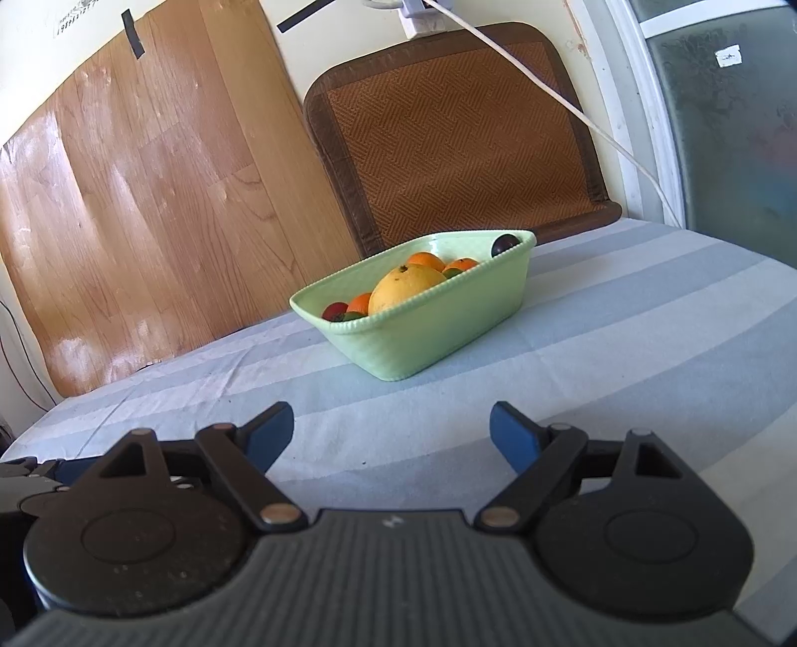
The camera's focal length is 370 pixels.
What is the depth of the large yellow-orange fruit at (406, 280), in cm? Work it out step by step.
Physical size ≈ 4.7 cm
Edge pixels: (370, 299), (432, 268)
Size in the image = √((432 − 370)² + (299 − 268)²) = 69 px
Depth = focal length × physical size ÷ size in the image = 370 × 4.7 ÷ 69 = 25.2 cm
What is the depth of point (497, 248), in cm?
27.9
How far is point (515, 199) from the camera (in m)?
0.486
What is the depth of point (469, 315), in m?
0.243
